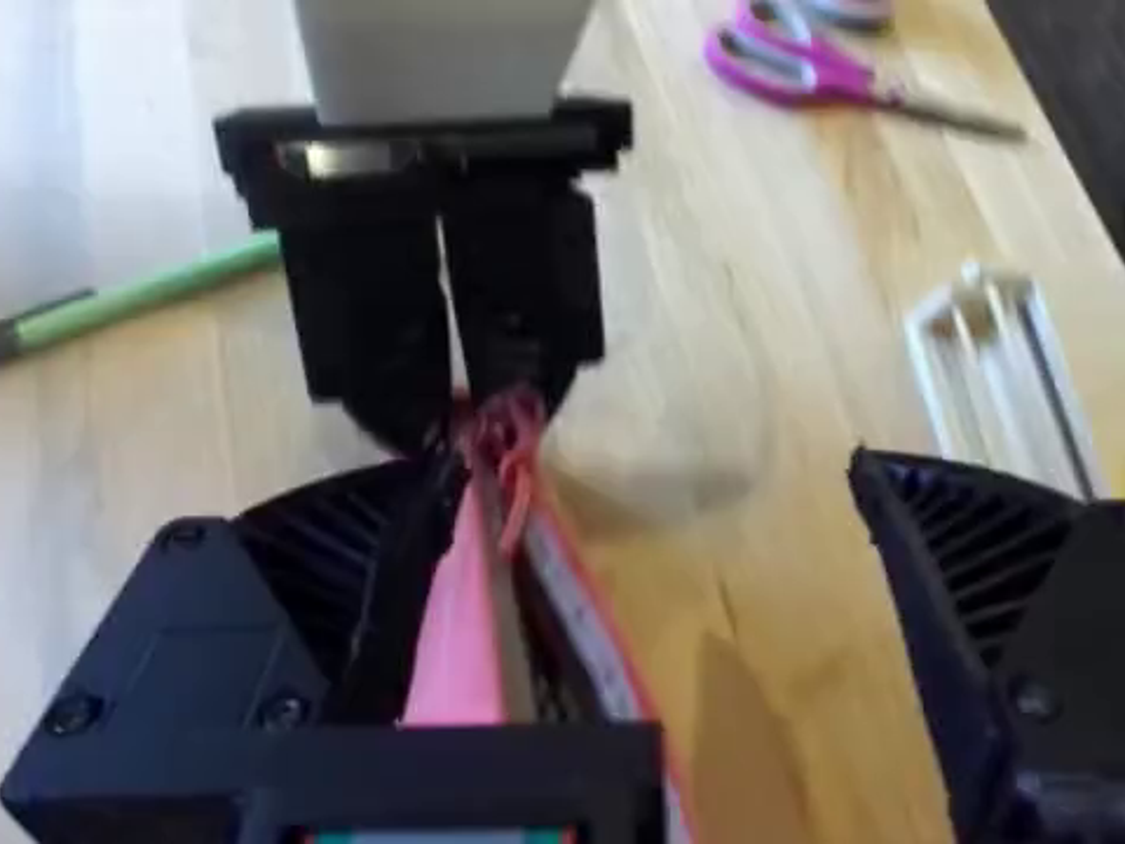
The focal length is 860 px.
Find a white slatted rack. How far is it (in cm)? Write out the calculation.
Location: (994, 352)
Edges: (926, 412), (1062, 369)
Span in the image = √((1062 - 926)² + (412 - 369)²) = 143 px
True span ≈ 6.6 cm
Depth = focal length × true span / span in the image = 860 × 6.6 / 143 = 39.7 cm
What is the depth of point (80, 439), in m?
0.330
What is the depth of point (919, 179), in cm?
50.7
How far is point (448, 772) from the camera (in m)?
0.095
